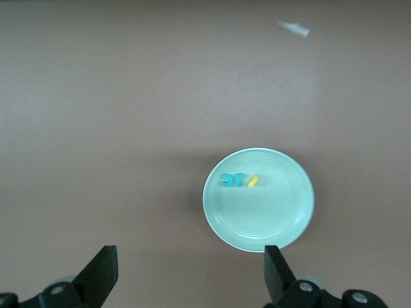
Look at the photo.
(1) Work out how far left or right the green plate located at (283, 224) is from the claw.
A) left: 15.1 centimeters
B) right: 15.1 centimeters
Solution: B
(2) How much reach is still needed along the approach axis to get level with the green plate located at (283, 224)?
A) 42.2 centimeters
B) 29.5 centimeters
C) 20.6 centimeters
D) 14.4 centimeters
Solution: B
